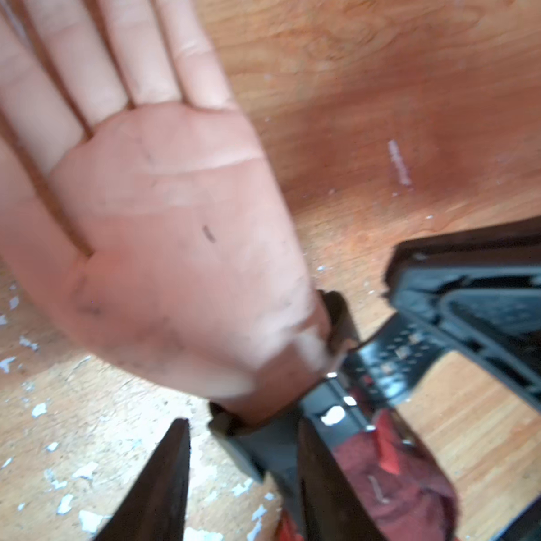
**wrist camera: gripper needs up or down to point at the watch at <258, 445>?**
down

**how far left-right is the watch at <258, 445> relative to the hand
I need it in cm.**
right: 0.6 centimetres

